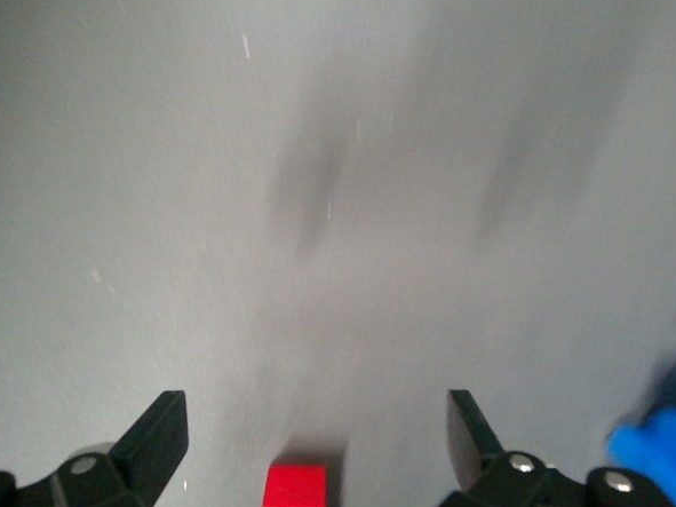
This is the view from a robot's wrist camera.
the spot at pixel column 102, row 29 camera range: 0.216 metres.
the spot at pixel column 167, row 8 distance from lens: 0.215 metres.
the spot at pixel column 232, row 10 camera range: 0.217 metres.
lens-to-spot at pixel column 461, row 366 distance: 0.264 metres.
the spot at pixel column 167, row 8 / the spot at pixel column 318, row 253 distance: 0.144 metres.
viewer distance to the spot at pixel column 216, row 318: 0.251 metres.
